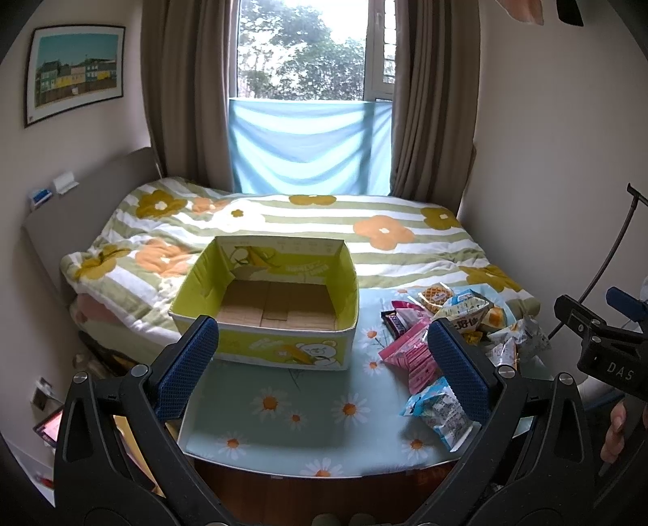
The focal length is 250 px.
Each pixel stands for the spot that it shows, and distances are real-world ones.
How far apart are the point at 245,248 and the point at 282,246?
0.088 meters

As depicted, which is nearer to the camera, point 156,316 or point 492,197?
point 156,316

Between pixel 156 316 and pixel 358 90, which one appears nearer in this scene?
pixel 156 316

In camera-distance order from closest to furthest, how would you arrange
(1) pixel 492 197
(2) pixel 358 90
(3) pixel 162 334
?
1. (3) pixel 162 334
2. (1) pixel 492 197
3. (2) pixel 358 90

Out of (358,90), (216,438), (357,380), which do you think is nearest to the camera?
(216,438)

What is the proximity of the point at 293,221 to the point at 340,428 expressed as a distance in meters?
0.994

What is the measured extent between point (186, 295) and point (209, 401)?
0.195 metres

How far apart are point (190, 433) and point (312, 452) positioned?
0.652ft

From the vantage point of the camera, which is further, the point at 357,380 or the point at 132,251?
the point at 132,251

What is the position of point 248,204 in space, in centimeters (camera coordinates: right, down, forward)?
(-40.5, -23.0, 129.3)

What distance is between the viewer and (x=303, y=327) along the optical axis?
486 mm

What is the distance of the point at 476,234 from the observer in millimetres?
1301

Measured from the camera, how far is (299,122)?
4.806 ft

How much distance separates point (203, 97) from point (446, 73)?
1.467 m

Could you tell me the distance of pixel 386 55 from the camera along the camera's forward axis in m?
1.210

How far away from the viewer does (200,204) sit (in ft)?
4.288

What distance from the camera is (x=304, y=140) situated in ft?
5.018

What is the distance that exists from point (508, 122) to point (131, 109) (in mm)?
2179

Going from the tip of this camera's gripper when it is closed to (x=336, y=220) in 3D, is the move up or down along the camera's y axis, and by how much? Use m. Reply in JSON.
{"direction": "up", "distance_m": 0.169}

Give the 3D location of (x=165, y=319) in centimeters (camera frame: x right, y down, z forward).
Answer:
(-51.3, 23.6, 66.9)

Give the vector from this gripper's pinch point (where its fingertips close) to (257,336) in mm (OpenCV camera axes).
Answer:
(-95, 94, 207)

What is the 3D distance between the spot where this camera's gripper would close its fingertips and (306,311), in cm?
40.7

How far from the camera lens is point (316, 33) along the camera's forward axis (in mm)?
1156

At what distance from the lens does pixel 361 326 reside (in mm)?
497

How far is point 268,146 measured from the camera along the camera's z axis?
1548 mm

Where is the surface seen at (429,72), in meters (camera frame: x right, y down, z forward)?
(0.615, -1.011, 1.082)

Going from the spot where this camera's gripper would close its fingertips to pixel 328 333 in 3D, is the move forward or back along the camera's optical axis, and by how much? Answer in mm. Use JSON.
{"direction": "forward", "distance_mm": 200}
